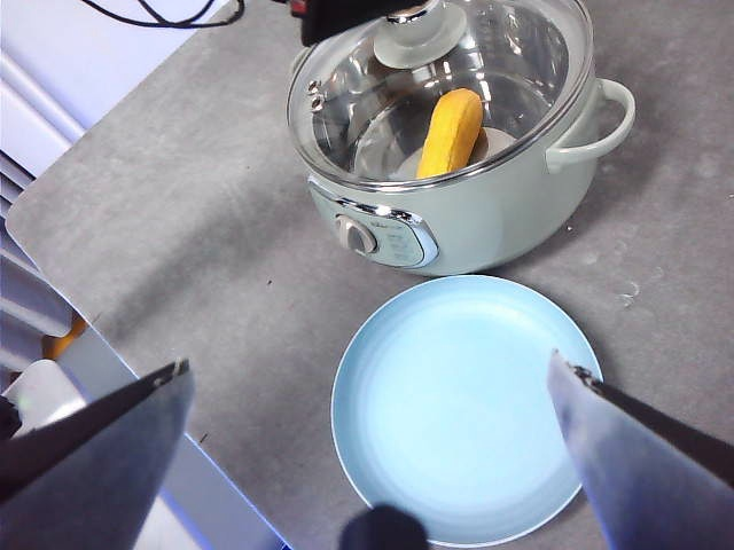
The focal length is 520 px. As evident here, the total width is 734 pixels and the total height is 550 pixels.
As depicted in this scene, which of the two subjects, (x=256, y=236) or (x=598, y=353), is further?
(x=256, y=236)

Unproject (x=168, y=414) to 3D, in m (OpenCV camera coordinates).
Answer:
(-0.046, 0.031, 0.114)

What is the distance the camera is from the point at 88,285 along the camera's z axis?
0.609 meters

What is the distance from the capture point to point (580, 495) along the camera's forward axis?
0.340m

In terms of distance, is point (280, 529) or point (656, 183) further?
point (656, 183)

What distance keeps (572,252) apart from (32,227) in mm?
691

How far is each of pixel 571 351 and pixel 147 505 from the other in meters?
0.328

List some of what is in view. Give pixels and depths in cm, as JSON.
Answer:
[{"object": "steamer", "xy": [459, 195], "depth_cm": 34.8}, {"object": "plate", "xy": [459, 406], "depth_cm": 38.9}, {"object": "yellow corn", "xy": [450, 131], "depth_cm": 42.6}]

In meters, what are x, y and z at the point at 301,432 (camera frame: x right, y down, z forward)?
(-0.062, 0.132, 0.429)

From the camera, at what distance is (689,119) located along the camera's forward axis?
0.458 metres

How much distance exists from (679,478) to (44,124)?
5.477ft

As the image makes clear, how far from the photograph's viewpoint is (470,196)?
35.0cm

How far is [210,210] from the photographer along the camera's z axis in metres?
0.610

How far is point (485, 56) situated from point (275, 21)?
17.65 inches

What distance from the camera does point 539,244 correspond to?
1.380 feet

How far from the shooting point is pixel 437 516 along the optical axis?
355mm

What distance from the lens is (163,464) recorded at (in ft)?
0.374
